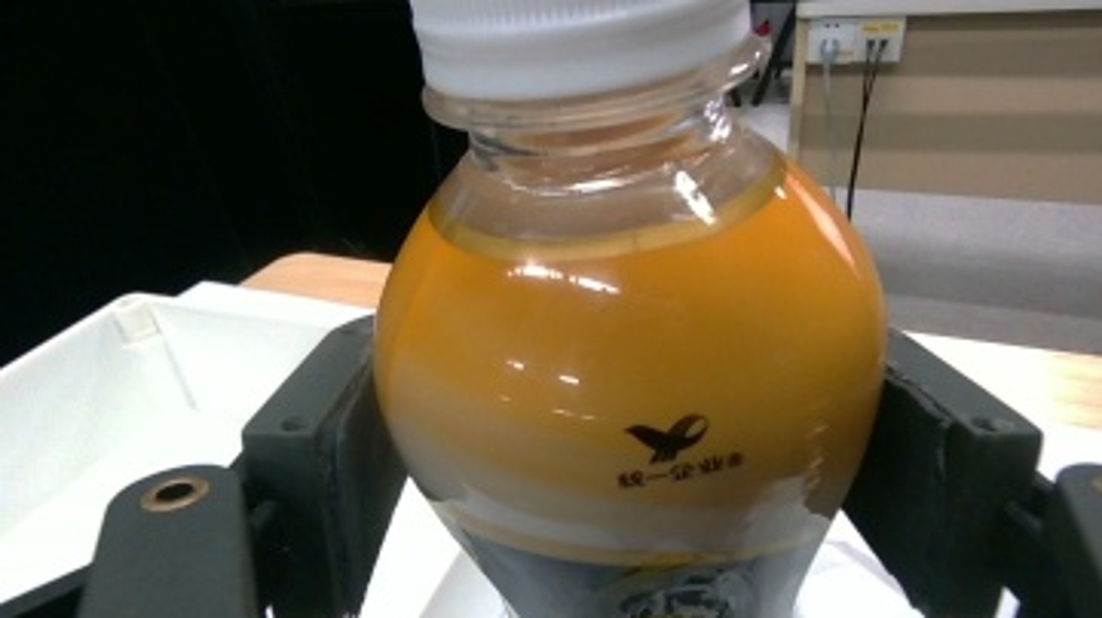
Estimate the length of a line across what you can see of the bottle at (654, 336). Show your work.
Physical size ≈ 5.7 cm
Edge pixels: (378, 336), (883, 336)
Apparent size = 883 - 378 = 505 px
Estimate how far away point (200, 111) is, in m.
1.325
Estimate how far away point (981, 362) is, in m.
0.419
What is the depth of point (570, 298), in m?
0.064
